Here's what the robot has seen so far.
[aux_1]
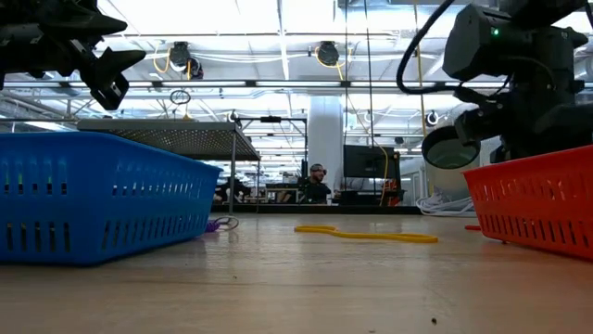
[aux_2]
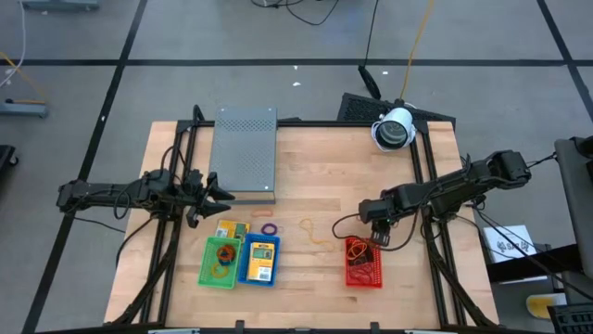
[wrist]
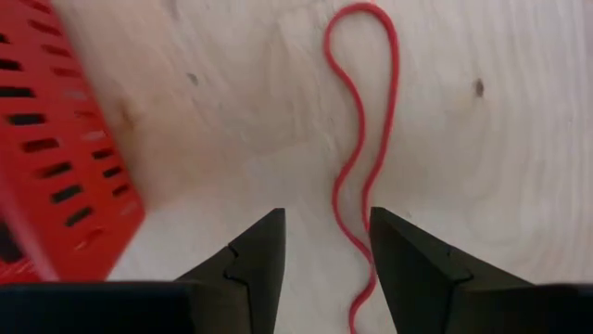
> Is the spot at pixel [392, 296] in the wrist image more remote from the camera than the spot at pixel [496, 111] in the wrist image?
no
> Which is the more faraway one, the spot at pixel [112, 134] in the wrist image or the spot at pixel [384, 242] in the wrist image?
spot at pixel [112, 134] in the wrist image
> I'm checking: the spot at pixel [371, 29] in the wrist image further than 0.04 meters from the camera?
yes
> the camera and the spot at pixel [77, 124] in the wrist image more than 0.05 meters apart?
yes
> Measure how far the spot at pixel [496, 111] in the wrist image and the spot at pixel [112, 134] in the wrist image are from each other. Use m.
0.147
